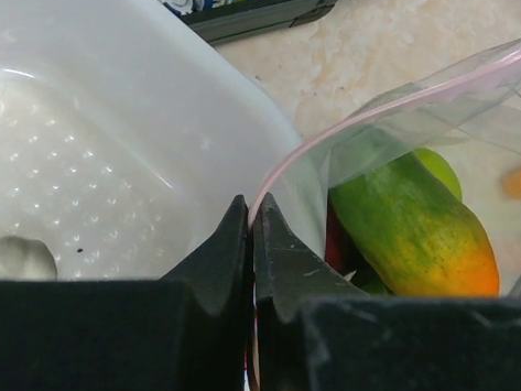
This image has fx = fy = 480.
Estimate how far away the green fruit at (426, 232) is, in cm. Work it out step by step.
True size: about 5.4 cm
Edge pixels: (373, 269), (465, 206)
Apparent size = sqrt((465 - 373)^2 + (269 - 206)^2) = 112 px
Distance from the camera = focal length * true size / apparent size = 480 * 5.4 / 112 = 23.1 cm
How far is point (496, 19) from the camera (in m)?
0.544
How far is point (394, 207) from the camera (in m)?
0.232
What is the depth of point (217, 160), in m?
0.307
